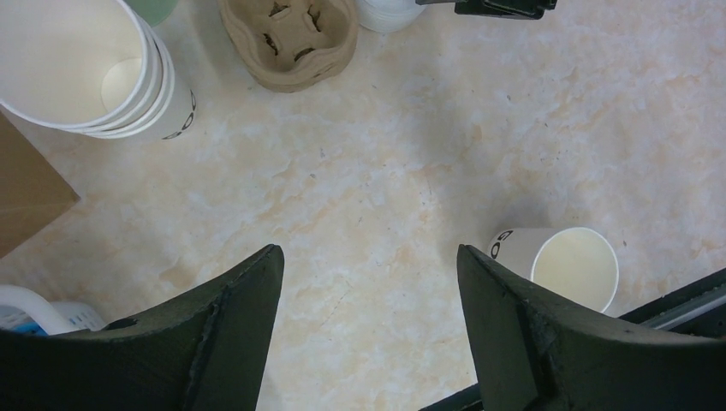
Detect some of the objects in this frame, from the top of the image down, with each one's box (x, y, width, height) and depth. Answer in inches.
- white paper cup: [0, 0, 152, 130], 10.0 in
- white paper cup: [87, 32, 109, 108], 11.3 in
- brown cardboard box: [0, 113, 79, 145], 12.1 in
- white paper cup: [486, 227, 133, 86], 14.5 in
- white plastic basket: [0, 285, 107, 51], 10.1 in

